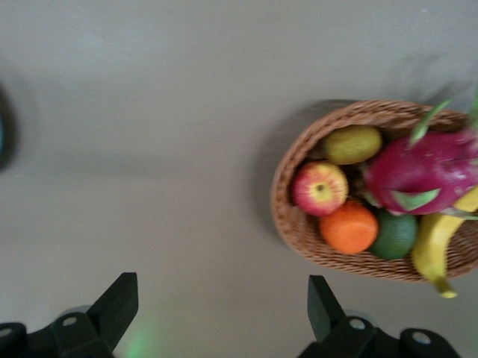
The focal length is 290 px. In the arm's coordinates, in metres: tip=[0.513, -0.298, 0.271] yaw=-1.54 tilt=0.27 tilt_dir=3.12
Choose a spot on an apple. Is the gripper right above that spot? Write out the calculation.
Apple: pixel (320, 188)
Where the gripper would land: (236, 158)
Gap right in the picture ≈ 0.106 m
Gap up in the picture ≈ -0.020 m
Picture right, in the arm's axes = (cos(yaw), sin(yaw)) = (cos(-1.54), sin(-1.54)) = (0.031, -1.000)
Picture up, in the arm's axes = (-sin(yaw), cos(yaw)) = (1.000, 0.031)
Move = gap right × picture right + gap up × picture up = 0.106 × (0.031, -1.000) + (-0.020) × (1.000, 0.031) = (-0.017, -0.107) m
Target = tip + move = (0.513, -0.298) + (-0.017, -0.107) = (0.496, -0.405) m
Length of the move = √((-0.017)² + (-0.107)²) = 0.108 m
Lined up (within 0.02 m)? 0.108 ≥ 0.02, so no
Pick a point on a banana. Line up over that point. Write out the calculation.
Banana: pixel (433, 243)
Where the gripper would land: (236, 158)
Gap right in the picture ≈ 0.269 m
Gap up in the picture ≈ -0.105 m
Picture right, in the arm's axes = (cos(yaw), sin(yaw)) = (cos(-1.54), sin(-1.54)) = (0.031, -1.000)
Picture up, in the arm's axes = (-sin(yaw), cos(yaw)) = (1.000, 0.031)
Move = gap right × picture right + gap up × picture up = 0.269 × (0.031, -1.000) + (-0.105) × (1.000, 0.031) = (-0.097, -0.272) m
Target = tip + move = (0.513, -0.298) + (-0.097, -0.272) = (0.416, -0.570) m
Length of the move = √((-0.097)² + (-0.272)²) = 0.289 m
Already lined up (within 0.02 m)? 0.289 ≥ 0.02, so no
